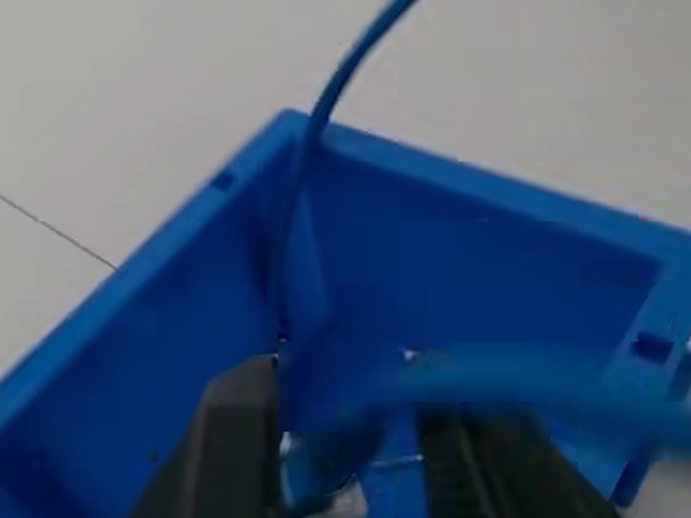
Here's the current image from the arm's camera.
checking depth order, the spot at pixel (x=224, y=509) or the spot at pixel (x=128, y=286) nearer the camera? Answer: the spot at pixel (x=224, y=509)
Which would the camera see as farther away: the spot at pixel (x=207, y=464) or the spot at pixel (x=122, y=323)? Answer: the spot at pixel (x=122, y=323)
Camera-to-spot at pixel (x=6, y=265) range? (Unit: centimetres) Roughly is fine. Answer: 31 cm
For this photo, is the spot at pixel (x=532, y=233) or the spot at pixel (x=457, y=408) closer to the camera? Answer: the spot at pixel (x=457, y=408)
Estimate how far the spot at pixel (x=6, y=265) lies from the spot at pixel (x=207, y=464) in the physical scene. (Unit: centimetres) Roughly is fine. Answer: 28 cm
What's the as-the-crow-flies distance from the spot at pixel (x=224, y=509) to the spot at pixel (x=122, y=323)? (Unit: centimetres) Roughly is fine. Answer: 13 cm
